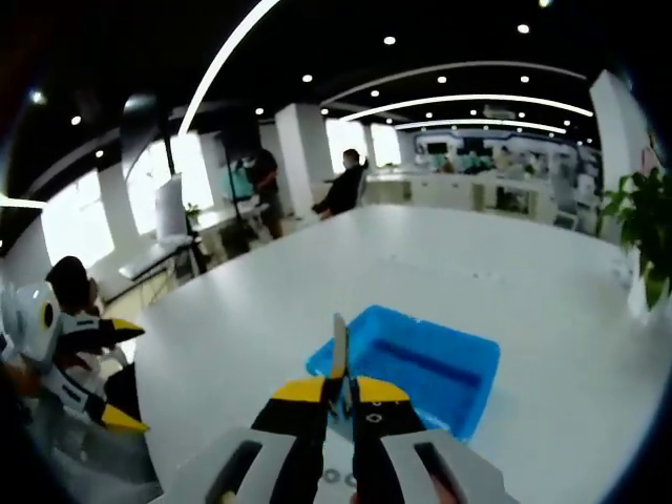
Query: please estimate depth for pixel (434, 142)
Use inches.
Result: Around 163.5 in.
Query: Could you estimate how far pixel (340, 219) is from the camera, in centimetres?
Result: Around 94.5 cm.
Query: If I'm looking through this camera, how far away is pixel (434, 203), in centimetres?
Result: Around 231.8 cm.
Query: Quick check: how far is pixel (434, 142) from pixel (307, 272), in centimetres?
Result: Around 514.4 cm.
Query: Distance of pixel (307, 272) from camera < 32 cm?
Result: No.
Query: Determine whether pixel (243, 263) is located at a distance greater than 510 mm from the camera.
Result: Yes.
